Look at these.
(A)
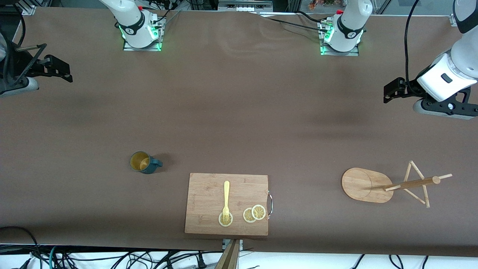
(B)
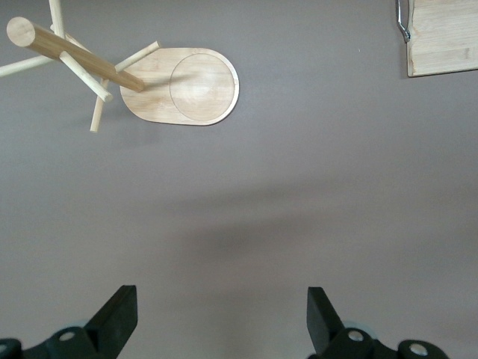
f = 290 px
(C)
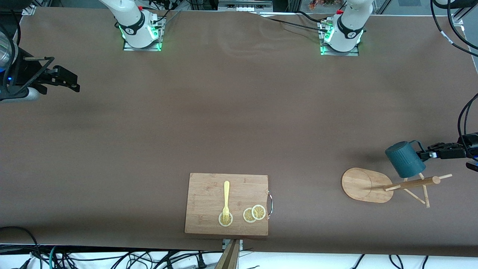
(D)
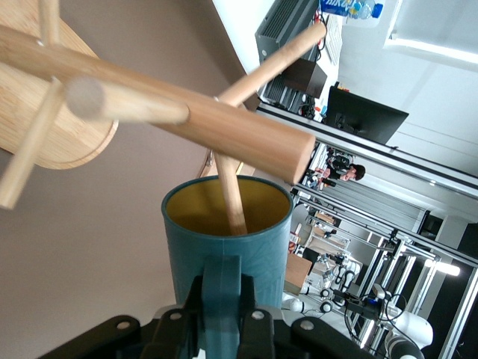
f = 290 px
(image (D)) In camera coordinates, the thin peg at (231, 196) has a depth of 6.5 inches.
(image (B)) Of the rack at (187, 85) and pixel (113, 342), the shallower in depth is pixel (113, 342).
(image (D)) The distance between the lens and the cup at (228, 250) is 5.6 inches.
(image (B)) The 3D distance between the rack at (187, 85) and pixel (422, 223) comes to 20.9 inches.
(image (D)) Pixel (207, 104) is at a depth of 5.4 inches.
